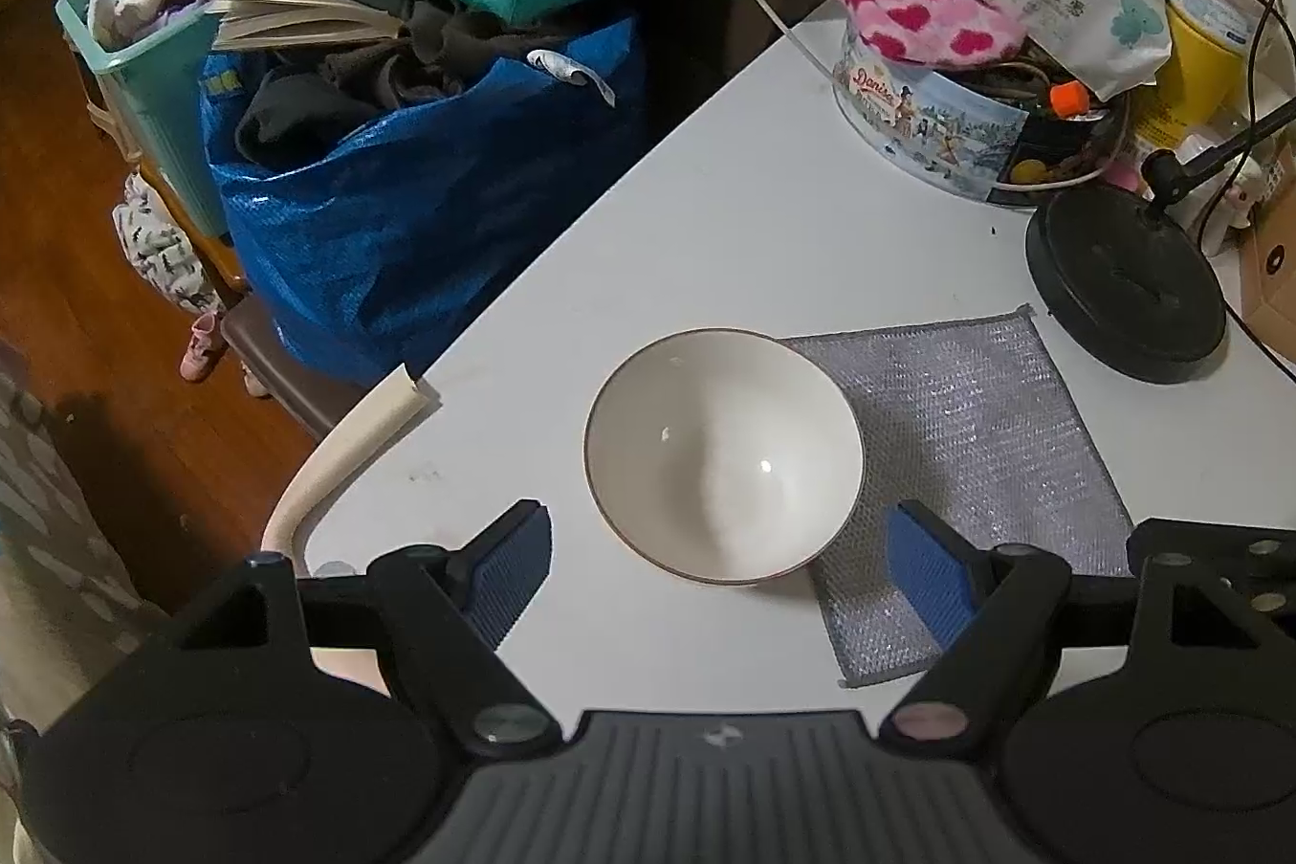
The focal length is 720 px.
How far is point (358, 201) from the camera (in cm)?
43.9
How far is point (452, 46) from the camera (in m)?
0.437
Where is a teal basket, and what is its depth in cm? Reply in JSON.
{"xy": [154, 76], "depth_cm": 50.9}
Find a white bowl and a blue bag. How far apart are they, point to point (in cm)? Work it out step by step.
White bowl: pixel (723, 452), depth ≈ 33.5 cm
Blue bag: pixel (372, 253), depth ≈ 46.3 cm
Gap across the image ≈ 27.4 cm
Depth gap = 46.3 - 33.5 = 12.8 cm
Straight-line distance = √(gap across the image² + depth gap²) = √(27.4² + 12.8²) = 30.2 cm
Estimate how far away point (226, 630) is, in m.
0.069
